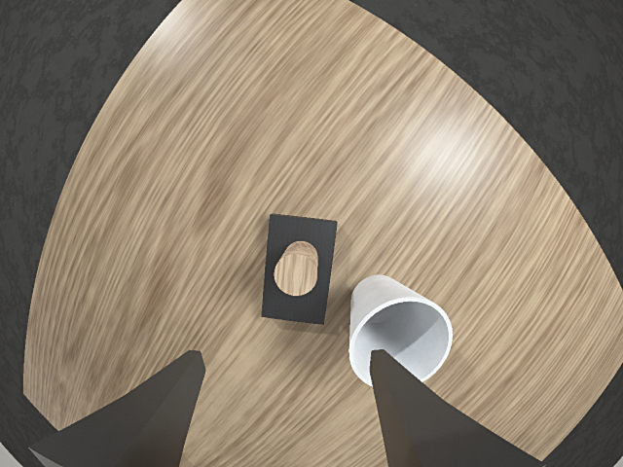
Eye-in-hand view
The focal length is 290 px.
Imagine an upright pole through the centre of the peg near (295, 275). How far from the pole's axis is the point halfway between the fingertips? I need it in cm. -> 0.5
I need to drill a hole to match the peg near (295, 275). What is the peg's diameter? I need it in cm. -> 3.2
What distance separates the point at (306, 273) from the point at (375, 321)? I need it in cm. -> 12.8
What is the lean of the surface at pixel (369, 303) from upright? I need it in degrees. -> 7
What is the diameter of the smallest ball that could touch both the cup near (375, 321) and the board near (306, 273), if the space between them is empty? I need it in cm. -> 2.4
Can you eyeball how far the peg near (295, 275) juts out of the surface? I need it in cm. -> 6.3
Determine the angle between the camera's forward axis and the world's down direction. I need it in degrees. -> 7
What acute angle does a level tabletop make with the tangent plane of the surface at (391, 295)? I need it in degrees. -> 84
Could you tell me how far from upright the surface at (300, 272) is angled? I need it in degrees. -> 90
